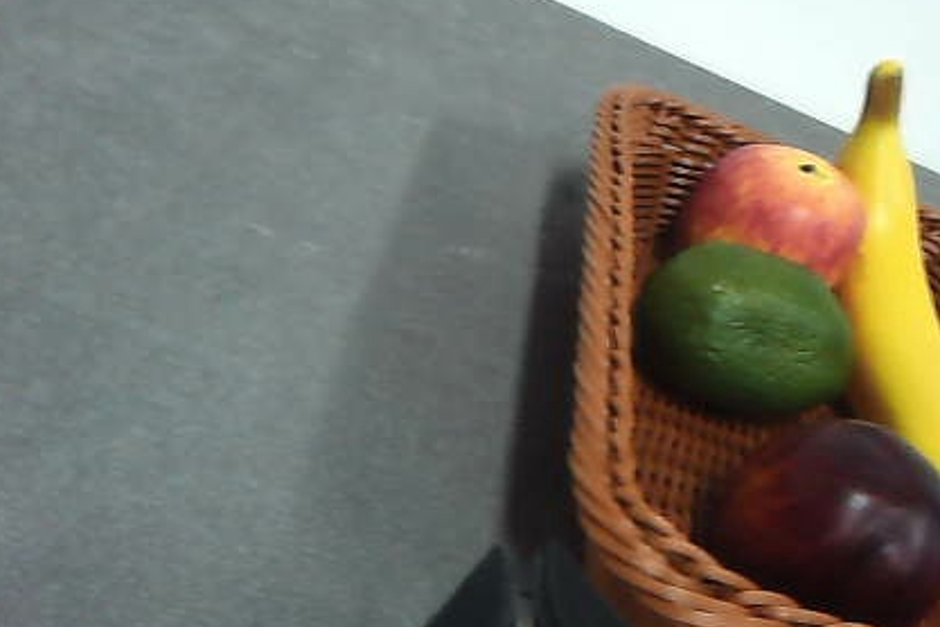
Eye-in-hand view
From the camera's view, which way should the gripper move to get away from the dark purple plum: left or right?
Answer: left
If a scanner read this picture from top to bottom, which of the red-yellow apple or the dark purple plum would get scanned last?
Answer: the dark purple plum
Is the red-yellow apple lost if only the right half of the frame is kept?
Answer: no
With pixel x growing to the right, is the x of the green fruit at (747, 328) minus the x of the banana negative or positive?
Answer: negative
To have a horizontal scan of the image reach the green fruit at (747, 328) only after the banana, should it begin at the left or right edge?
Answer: right
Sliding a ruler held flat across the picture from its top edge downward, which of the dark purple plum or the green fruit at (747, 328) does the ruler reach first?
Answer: the green fruit
